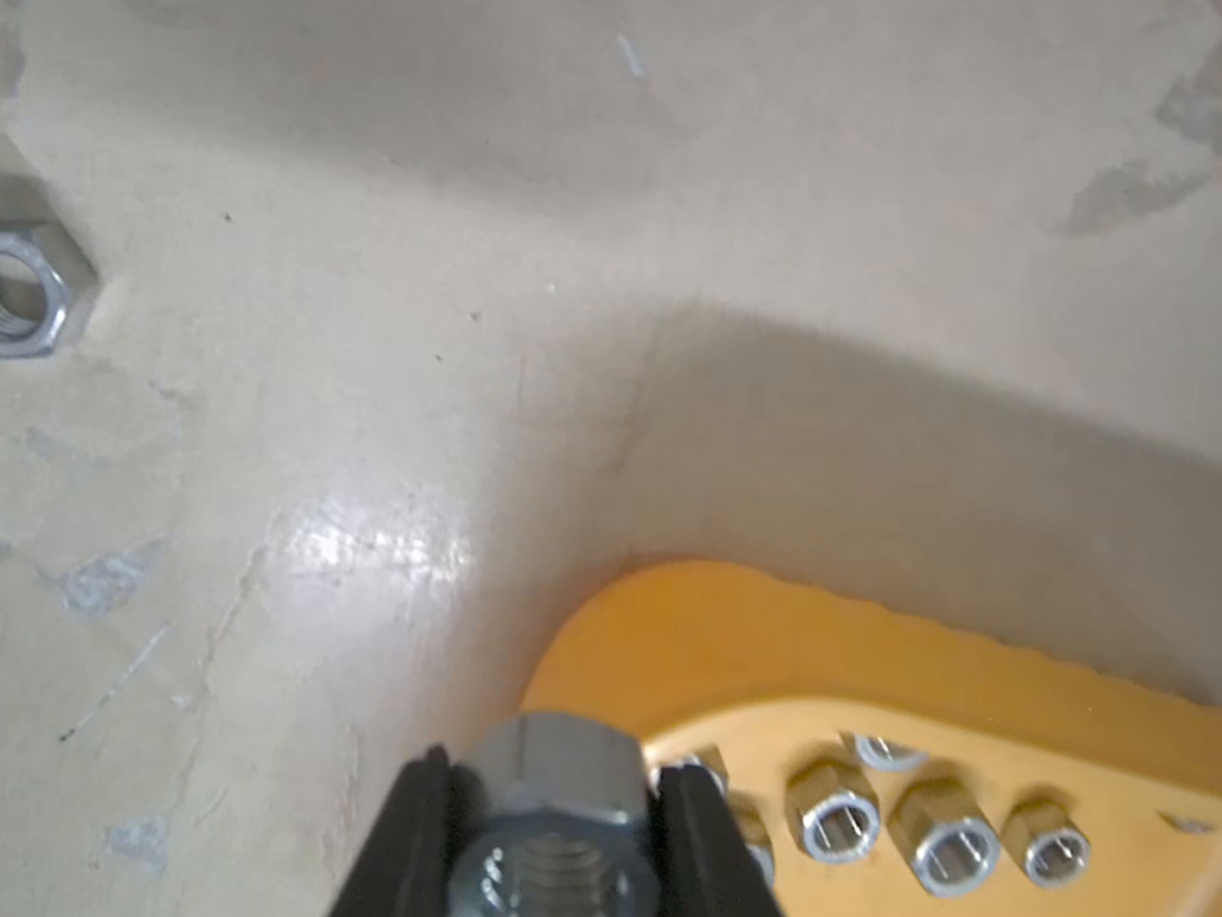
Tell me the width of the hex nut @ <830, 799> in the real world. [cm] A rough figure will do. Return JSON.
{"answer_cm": 2}
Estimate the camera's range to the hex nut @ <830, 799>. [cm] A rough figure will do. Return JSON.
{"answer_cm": 20}
